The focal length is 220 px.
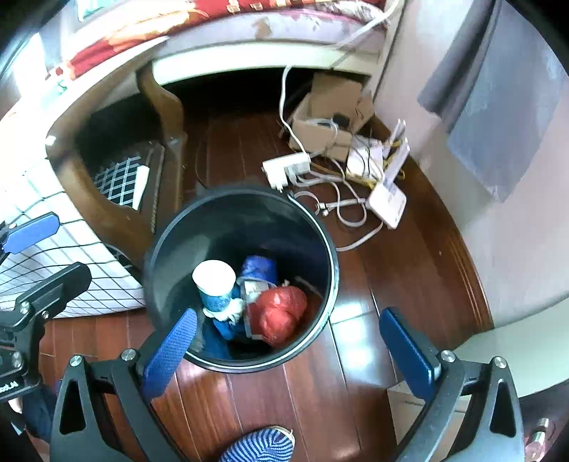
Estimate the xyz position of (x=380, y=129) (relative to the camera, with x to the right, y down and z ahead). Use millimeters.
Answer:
(390, -421, 770)

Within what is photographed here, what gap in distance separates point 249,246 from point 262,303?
0.123 m

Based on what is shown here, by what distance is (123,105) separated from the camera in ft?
1.435

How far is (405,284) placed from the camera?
1.632ft

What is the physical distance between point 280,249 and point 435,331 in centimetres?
46.6

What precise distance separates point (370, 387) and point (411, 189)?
625 mm

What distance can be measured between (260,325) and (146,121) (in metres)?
0.661

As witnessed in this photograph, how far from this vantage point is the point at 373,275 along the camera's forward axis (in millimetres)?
507

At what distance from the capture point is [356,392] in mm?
362

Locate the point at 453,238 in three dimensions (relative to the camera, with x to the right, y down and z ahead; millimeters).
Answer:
(510, 12, 518)

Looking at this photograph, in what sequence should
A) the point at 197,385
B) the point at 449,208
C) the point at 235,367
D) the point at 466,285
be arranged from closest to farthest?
the point at 235,367
the point at 197,385
the point at 466,285
the point at 449,208

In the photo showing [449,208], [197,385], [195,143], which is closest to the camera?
[197,385]

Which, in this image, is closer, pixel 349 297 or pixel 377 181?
pixel 349 297

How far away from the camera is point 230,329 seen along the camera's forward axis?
400mm

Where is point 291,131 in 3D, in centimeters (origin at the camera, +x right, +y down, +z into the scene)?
(2.1, -29.8, 60.6)

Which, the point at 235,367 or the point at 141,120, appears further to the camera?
the point at 141,120

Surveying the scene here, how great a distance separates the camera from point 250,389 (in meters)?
0.361

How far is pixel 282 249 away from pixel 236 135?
0.558m

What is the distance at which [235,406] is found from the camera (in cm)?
33.8

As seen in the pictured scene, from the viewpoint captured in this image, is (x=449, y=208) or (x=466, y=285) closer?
(x=466, y=285)

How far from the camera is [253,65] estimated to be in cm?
55.5

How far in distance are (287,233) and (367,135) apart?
26.22 inches

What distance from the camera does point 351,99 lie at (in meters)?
0.725
